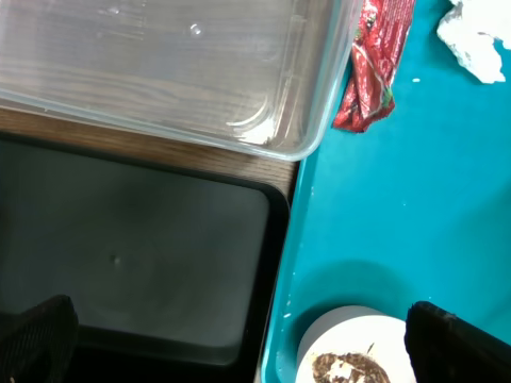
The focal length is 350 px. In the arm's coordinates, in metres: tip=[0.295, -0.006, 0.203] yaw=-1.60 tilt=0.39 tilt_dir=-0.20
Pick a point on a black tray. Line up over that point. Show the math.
Black tray: at (53, 218)
Where the gripper would land: (224, 212)
Offset right in the image: about -0.149 m
Offset up in the image: about -0.006 m
Image right, in the arm's axes = (cos(yaw), sin(yaw)) = (cos(-1.60), sin(-1.60)) = (-0.029, -1.000)
Image up, in the arm's axes = (-sin(yaw), cos(yaw)) = (1.000, -0.029)
Move = offset right * image right + offset up * image up = -0.149 * (-0.029, -1.000) + (-0.006) * (1.000, -0.029) = (-0.002, 0.149) m
Goal = tip + move = (0.295, -0.006) + (-0.002, 0.149) = (0.293, 0.143) m
Length of the move = sqrt((-0.002)^2 + 0.149^2) = 0.149 m
Lined up before the move (within 0.02 m)? 0.149 >= 0.02, so no
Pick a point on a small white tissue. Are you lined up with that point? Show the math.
Small white tissue: at (481, 20)
Where the gripper would land: (224, 212)
Offset right in the image: about 0.201 m
Offset up in the image: about 0.157 m
Image right, in the arm's axes = (cos(yaw), sin(yaw)) = (cos(-1.60), sin(-1.60)) = (-0.029, -1.000)
Image up, in the arm's axes = (-sin(yaw), cos(yaw)) = (1.000, -0.029)
Move = offset right * image right + offset up * image up = 0.201 * (-0.029, -1.000) + 0.157 * (1.000, -0.029) = (0.151, -0.206) m
Goal = tip + move = (0.295, -0.006) + (0.151, -0.206) = (0.446, -0.212) m
Length of the move = sqrt(0.151^2 + (-0.206)^2) = 0.255 m
Lined up (within 0.02 m)? 0.255 >= 0.02, so no
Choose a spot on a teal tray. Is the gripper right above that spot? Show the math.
Teal tray: at (437, 218)
Where the gripper would land: (224, 212)
Offset right in the image: about 0.193 m
Offset up in the image: about -0.005 m
Image right, in the arm's axes = (cos(yaw), sin(yaw)) = (cos(-1.60), sin(-1.60)) = (-0.029, -1.000)
Image up, in the arm's axes = (-sin(yaw), cos(yaw)) = (1.000, -0.029)
Move = offset right * image right + offset up * image up = 0.193 * (-0.029, -1.000) + (-0.005) * (1.000, -0.029) = (-0.011, -0.193) m
Goal = tip + move = (0.295, -0.006) + (-0.011, -0.193) = (0.284, -0.199) m
Length of the move = sqrt((-0.011)^2 + (-0.193)^2) = 0.193 m
Lined up (within 0.02 m)? 0.193 >= 0.02, so no
